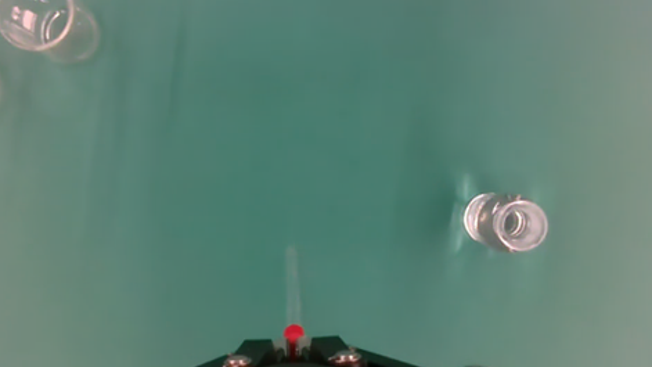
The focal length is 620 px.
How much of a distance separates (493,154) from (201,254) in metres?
0.264

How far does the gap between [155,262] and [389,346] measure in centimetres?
21.4

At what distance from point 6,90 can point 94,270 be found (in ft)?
0.564

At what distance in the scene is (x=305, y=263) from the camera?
53.5cm

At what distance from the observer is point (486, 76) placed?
0.538 m

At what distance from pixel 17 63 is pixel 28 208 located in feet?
0.410

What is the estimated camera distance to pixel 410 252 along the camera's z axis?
21.17 inches

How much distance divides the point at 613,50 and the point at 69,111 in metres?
0.464

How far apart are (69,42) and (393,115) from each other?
0.933 feet

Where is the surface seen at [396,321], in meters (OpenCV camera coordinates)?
(0.060, 0.118, 0.538)

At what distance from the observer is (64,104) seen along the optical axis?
0.529 metres

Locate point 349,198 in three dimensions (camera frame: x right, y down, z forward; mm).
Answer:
(20, 13, 536)

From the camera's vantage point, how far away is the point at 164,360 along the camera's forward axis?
1.751ft

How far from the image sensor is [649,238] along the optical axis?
542 mm

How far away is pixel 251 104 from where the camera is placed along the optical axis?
0.533m

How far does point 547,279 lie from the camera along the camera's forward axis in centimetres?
54.1

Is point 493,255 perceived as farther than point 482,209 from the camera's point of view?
Yes

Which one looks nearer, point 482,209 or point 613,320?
point 482,209

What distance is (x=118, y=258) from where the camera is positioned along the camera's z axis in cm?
53.1

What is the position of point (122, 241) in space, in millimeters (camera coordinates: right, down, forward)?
(-175, 50, 531)
